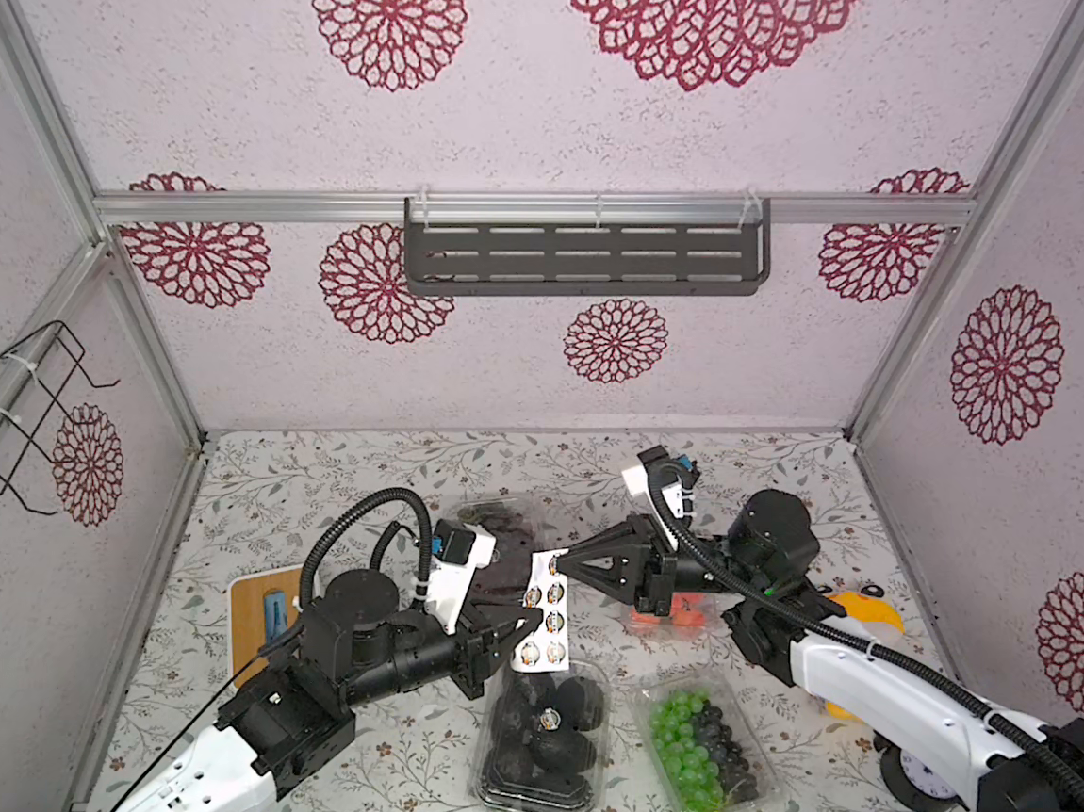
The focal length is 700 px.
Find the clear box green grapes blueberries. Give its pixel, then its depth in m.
(710, 757), 0.832 m
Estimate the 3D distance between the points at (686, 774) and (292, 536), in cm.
66.6
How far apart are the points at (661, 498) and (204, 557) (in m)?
0.789
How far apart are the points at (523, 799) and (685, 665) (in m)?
0.317
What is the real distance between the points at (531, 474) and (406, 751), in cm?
50.3
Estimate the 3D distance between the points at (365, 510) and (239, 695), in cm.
17.8
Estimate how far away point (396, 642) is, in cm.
59.0
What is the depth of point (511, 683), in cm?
87.6
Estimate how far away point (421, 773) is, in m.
0.864
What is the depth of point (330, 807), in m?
0.840
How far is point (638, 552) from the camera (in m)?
0.642
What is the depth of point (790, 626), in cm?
60.8
